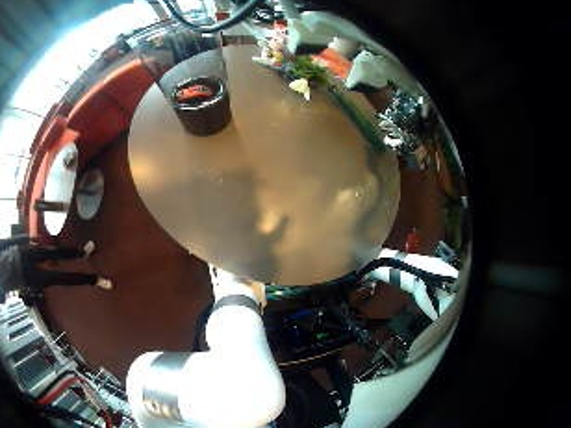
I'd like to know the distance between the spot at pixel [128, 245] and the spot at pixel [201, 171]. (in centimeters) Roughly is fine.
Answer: 136 centimeters.
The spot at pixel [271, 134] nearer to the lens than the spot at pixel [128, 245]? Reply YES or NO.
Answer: YES.
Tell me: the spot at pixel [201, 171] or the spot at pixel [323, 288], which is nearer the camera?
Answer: The spot at pixel [201, 171].
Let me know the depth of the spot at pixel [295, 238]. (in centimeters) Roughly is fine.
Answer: 31 centimeters.
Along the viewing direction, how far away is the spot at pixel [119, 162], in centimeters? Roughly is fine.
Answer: 72 centimeters.
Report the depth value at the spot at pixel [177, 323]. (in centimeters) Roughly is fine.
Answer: 78 centimeters.
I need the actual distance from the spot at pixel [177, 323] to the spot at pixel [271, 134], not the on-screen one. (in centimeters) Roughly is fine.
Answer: 162 centimeters.
